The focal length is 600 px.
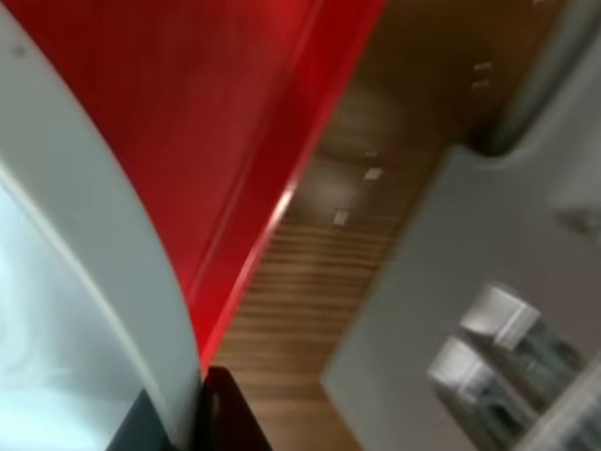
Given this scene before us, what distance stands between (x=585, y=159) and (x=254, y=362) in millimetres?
176

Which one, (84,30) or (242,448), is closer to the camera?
(242,448)

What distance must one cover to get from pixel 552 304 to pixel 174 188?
14.6cm

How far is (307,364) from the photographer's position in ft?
1.073

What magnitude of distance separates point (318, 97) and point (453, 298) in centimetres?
10.9

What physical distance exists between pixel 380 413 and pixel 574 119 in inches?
6.33

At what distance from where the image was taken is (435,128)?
0.264 metres

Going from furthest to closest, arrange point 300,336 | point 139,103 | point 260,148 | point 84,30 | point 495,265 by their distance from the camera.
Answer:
point 300,336 > point 495,265 > point 260,148 > point 139,103 > point 84,30

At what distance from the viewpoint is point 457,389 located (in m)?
0.268

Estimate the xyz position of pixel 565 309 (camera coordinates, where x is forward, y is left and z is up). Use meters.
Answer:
(0.232, -0.092, -0.029)

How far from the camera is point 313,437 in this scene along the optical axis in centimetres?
37.1

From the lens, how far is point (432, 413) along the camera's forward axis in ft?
0.915

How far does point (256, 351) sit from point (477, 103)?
0.157 m

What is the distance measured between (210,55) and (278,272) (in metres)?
0.113

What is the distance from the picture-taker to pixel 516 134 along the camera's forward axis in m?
0.265

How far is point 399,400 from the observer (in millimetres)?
294

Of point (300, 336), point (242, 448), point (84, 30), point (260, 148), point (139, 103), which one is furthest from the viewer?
point (300, 336)

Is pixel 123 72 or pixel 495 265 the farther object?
pixel 495 265

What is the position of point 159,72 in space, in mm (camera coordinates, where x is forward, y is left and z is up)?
(199, 49, 53)

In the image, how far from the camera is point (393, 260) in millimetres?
300

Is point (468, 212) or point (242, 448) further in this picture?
point (468, 212)

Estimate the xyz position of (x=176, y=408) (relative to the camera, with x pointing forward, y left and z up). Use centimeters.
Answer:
(7.9, 1.7, -2.4)

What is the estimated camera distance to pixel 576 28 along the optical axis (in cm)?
24.8
